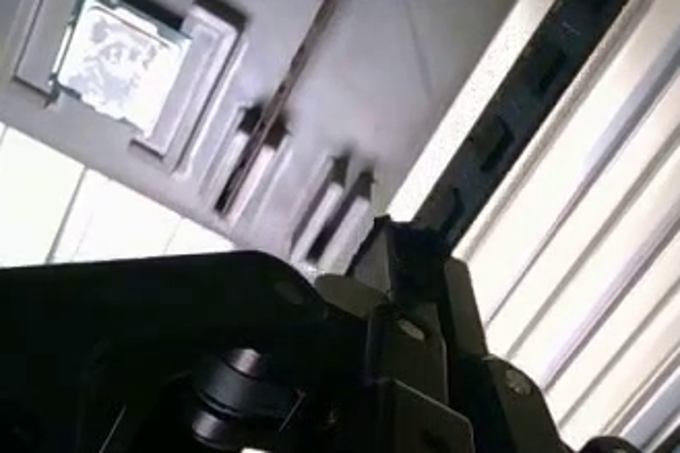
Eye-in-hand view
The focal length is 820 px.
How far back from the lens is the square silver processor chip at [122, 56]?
Looks like 27 centimeters.
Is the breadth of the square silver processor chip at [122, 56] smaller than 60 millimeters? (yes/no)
yes
